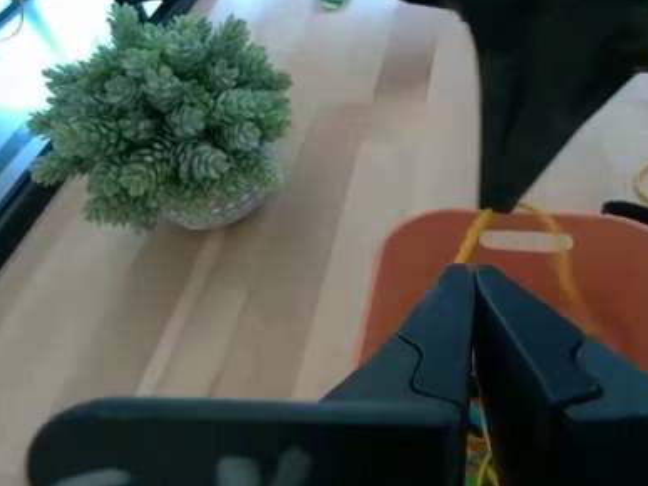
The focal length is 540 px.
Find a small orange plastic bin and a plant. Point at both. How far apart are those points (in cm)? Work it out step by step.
Small orange plastic bin: pixel (630, 265), depth ≈ 27.3 cm
Plant: pixel (166, 116), depth ≈ 30.6 cm
Offset across the image ≈ 26.1 cm
Depth offset = 30.6 - 27.3 = 3.3 cm
Distance = sqrt(offset across the image^2 + depth offset^2) = sqrt(26.1^2 + 3.3^2) = 26.3 cm
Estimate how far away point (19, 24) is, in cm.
261.4
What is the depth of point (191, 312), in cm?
34.6
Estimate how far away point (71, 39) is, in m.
2.472
